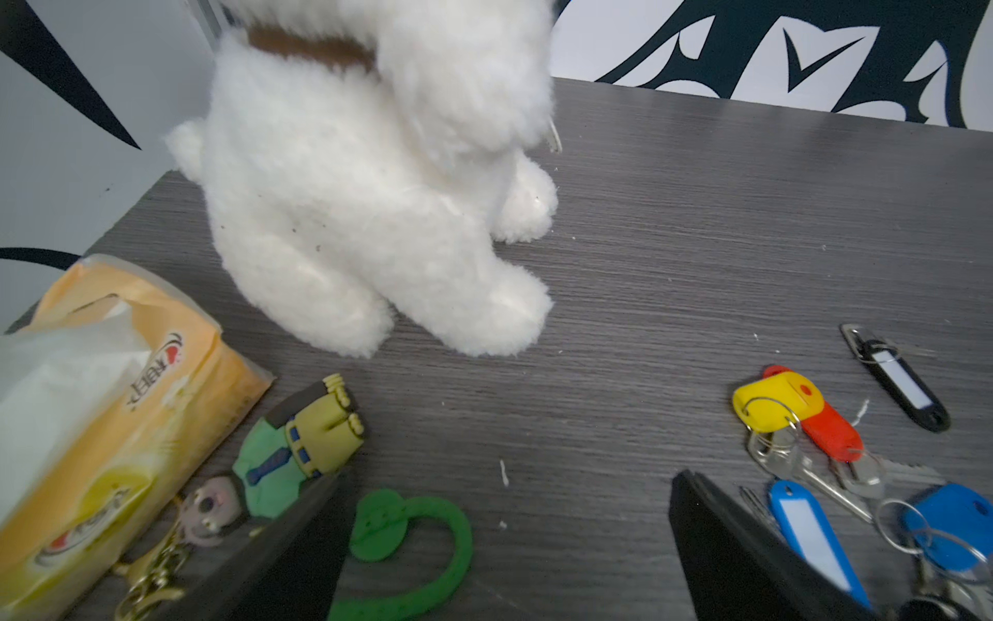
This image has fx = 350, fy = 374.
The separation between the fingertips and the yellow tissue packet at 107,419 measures 14 cm.
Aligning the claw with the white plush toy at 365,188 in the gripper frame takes 4 cm left and 7 cm up.
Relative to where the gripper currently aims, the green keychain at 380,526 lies 5 cm left and 4 cm down.
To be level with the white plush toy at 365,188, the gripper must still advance 5 cm.
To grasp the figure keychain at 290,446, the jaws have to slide left.
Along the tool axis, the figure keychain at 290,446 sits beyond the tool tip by 3 cm.
